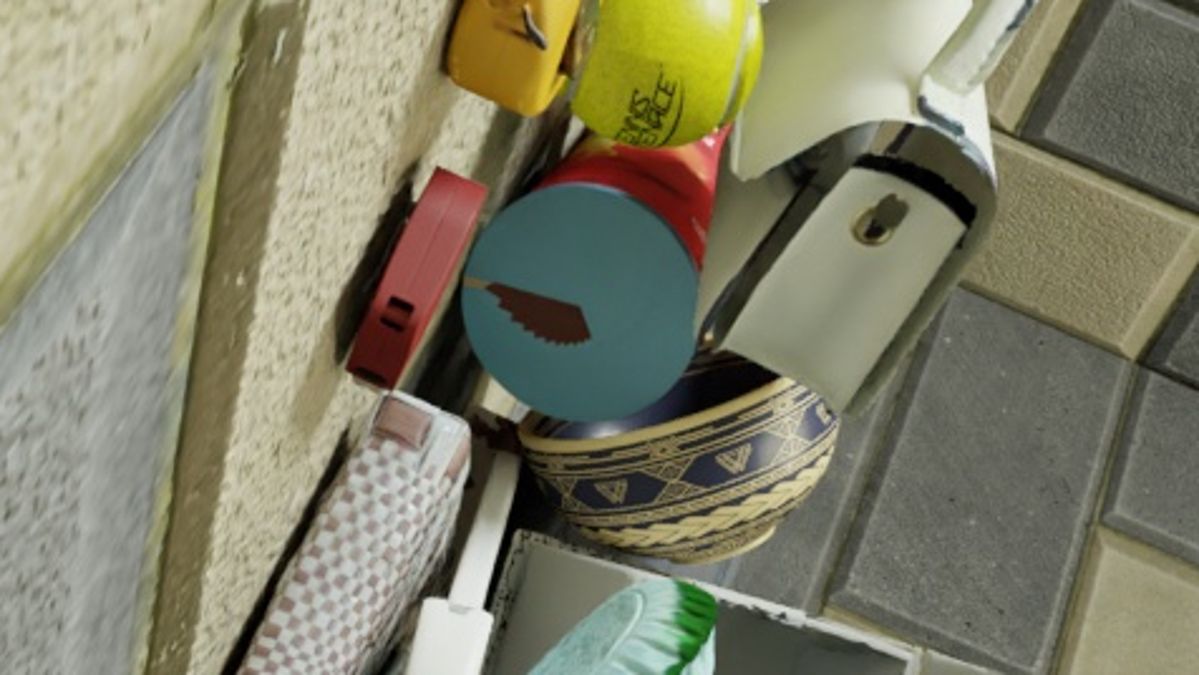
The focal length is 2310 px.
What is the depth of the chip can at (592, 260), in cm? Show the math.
Opposite edges: (587, 135), (587, 423)
Real span across the view ≈ 10.7 cm
Span in pixels = 423 − 135 = 288 px
Distance = focal length × real span ÷ span in pixels = 2310 × 10.7 ÷ 288 = 85.8 cm
